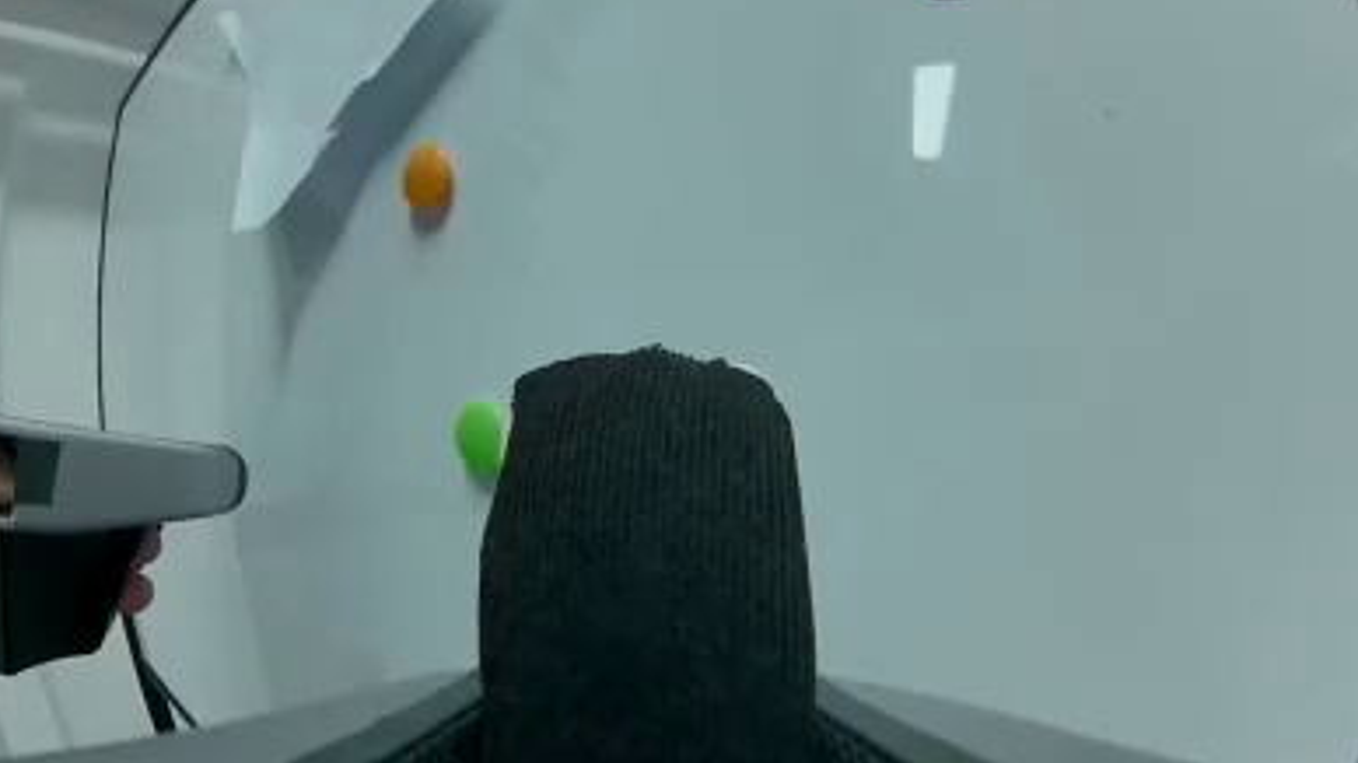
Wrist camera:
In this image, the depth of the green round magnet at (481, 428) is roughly 7.9 inches.
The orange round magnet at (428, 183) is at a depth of 8.1 inches.
